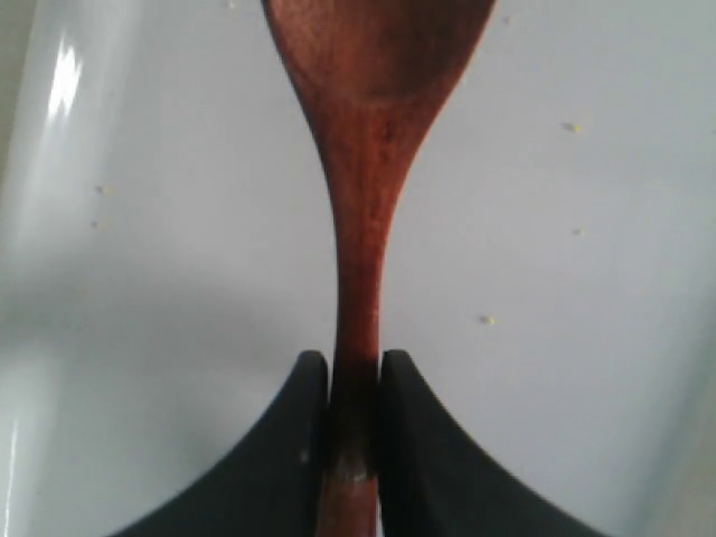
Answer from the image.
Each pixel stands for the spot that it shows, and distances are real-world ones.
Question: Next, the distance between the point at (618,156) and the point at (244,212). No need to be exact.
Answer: 9 cm.

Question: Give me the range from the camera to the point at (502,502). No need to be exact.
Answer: 7 cm.

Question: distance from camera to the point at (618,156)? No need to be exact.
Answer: 13 cm.

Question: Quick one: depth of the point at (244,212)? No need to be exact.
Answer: 14 cm.

